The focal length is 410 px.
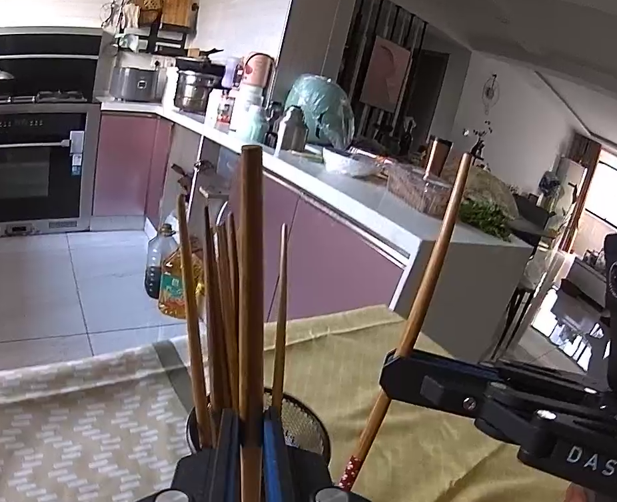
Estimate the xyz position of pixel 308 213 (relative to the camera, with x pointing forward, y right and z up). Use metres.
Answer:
(1.087, 0.000, 0.101)

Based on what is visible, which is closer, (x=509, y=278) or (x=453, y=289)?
(x=453, y=289)

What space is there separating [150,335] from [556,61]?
4.527m

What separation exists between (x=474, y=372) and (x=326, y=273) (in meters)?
0.876

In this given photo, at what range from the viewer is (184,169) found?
6.258 ft

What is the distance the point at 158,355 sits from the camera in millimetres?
373

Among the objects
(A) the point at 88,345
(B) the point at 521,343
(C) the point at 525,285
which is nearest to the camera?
(A) the point at 88,345

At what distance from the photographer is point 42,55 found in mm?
1902

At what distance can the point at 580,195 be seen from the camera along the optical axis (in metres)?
5.094

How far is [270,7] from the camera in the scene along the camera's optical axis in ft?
5.726

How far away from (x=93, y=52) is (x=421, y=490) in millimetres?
2722

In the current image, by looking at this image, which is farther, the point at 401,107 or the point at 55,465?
the point at 401,107

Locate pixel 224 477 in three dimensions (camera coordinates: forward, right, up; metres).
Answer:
(0.078, -0.017, -0.049)

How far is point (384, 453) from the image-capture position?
0.354 meters

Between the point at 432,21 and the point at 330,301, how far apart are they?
12.757 ft

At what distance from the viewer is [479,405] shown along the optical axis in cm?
14.5

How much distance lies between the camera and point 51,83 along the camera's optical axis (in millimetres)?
1988

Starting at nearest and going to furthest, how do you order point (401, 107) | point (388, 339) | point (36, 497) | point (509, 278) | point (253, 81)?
point (36, 497) → point (388, 339) → point (509, 278) → point (253, 81) → point (401, 107)

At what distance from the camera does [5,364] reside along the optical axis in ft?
3.659

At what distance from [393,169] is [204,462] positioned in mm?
1115

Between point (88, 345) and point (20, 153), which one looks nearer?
point (88, 345)

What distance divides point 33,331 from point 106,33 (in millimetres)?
1946

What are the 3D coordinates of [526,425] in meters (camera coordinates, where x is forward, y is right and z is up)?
(0.119, 0.078, -0.056)
